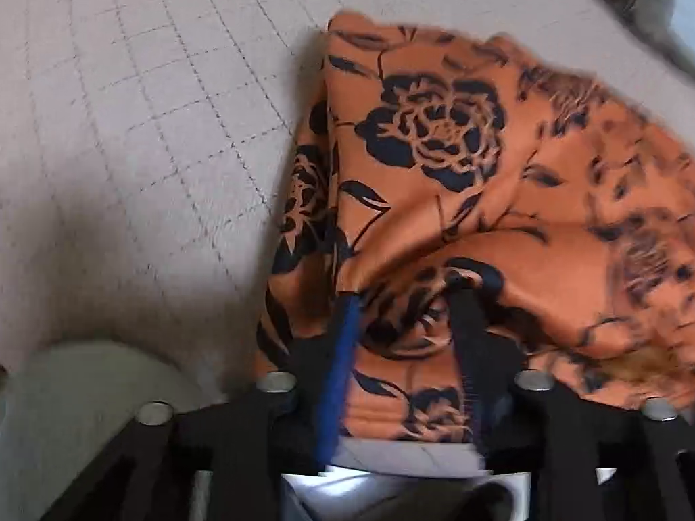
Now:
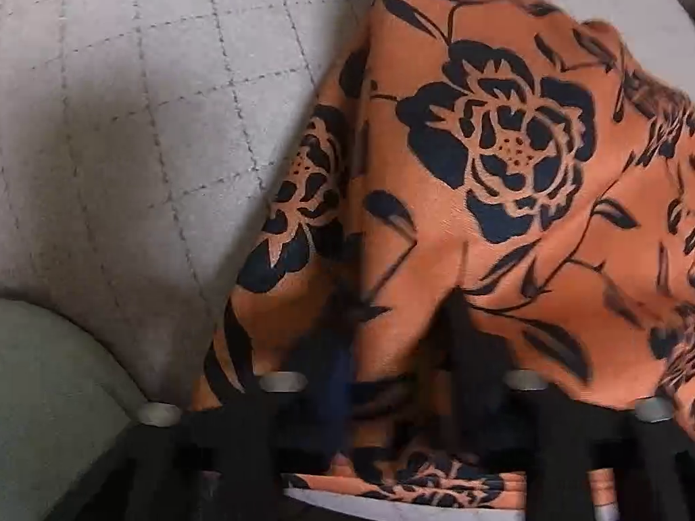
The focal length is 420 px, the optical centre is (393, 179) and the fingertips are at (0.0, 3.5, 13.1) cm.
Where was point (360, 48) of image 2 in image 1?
[319, 100]
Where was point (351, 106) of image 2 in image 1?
[322, 139]
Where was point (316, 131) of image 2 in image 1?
[301, 162]
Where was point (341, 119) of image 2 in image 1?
[317, 150]
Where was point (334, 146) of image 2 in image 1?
[316, 170]
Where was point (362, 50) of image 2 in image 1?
[321, 101]
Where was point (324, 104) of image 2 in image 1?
[302, 144]
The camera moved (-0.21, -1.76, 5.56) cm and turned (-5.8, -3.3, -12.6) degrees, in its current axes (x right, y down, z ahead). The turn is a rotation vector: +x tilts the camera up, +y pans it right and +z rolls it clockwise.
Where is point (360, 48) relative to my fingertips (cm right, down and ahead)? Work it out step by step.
Same point in image 1: (319, 100)
Lens distortion: small
Corrected for the turn = (319, 100) rotated by (5.8, 3.3, 12.6) degrees = (366, 44)
Shift in x = 366 − 360 = 6 px, too small to triangulate
Estimated depth ≈ 15.2 cm
Right of the camera ≈ -1.3 cm
Down from the camera ≈ -4.9 cm
From the fingertips = (right, down, depth) − fingertips = (-1.3, -4.9, 15.2) − (0.0, 3.5, 13.1) = (-1.3, -8.4, 2.1) cm
Between the fingers? no
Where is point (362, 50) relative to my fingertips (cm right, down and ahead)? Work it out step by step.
Same point in image 1: (321, 101)
Lens distortion: small
Corrected for the turn = (321, 101) rotated by (5.8, 3.3, 12.6) degrees = (368, 45)
Shift in x = 368 − 362 = 6 px, too small to triangulate
Estimated depth ≈ 15.1 cm
Right of the camera ≈ -1.2 cm
Down from the camera ≈ -4.8 cm
From the fingertips = (right, down, depth) − fingertips = (-1.2, -4.8, 15.1) − (0.0, 3.5, 13.1) = (-1.2, -8.3, 2.0) cm
Between the fingers? no
